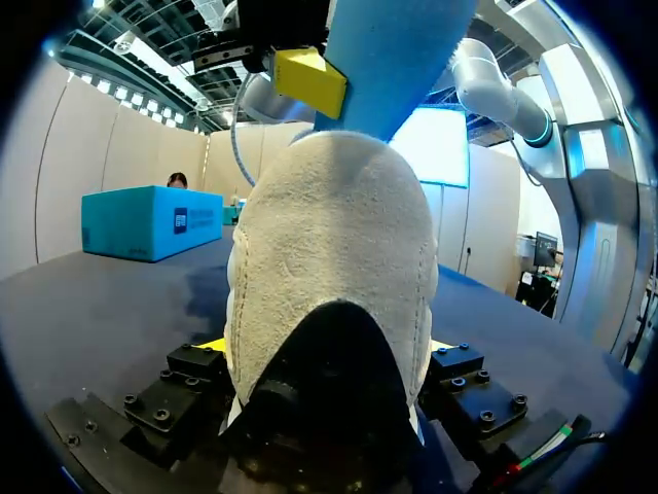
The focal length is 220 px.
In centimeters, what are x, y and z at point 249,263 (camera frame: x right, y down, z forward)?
(-2.2, 0.3, 6.0)

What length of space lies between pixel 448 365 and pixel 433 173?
1.679m

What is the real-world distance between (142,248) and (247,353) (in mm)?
401

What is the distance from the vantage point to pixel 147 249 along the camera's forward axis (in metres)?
0.298

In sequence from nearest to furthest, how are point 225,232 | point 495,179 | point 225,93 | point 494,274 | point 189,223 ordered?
point 189,223, point 225,232, point 495,179, point 494,274, point 225,93

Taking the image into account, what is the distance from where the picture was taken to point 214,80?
10.543ft

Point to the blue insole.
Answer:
(401, 62)

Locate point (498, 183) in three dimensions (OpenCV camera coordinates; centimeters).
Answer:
(203.9, -81.5, 190.2)

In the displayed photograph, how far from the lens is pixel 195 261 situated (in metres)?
0.352

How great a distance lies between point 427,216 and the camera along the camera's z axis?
0.065 m

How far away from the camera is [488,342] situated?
0.519ft

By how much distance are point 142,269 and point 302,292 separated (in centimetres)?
36.5

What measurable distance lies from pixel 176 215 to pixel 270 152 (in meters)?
2.165

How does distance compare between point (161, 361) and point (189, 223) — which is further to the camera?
point (189, 223)

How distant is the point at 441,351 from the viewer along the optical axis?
0.072m

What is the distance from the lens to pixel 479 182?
1945mm

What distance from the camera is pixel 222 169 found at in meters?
2.321

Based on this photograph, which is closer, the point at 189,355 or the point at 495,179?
the point at 189,355
